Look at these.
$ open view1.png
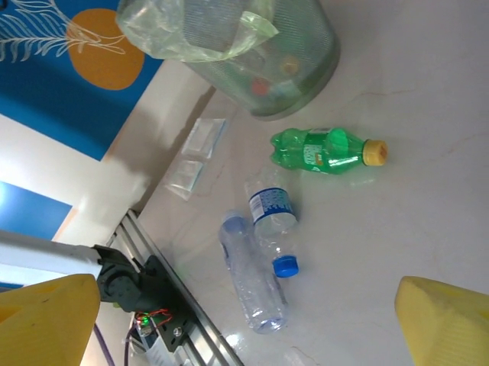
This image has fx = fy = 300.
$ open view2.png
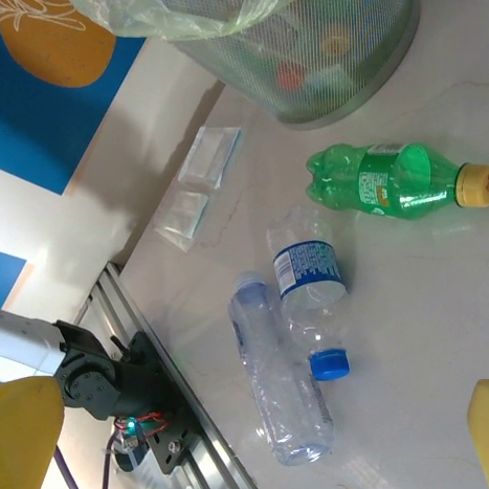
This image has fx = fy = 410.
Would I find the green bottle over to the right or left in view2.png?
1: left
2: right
2
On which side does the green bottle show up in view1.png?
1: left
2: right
2
